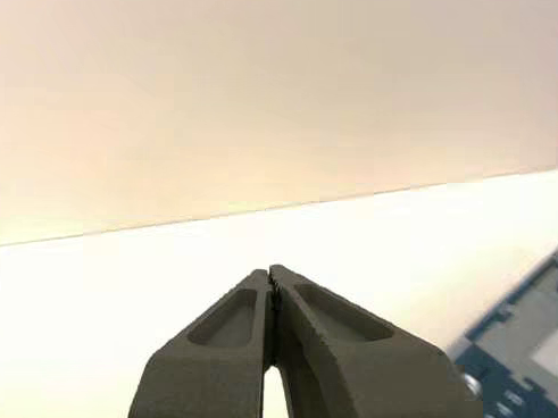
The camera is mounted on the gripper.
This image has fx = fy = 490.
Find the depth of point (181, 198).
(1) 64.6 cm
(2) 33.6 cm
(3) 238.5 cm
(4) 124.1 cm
1
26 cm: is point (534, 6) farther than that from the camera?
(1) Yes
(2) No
1
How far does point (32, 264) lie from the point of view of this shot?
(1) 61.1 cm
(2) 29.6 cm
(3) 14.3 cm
1
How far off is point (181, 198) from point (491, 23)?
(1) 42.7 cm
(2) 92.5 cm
1
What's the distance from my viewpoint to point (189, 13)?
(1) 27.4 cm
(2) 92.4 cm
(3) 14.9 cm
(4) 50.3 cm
4
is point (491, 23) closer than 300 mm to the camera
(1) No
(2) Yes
1
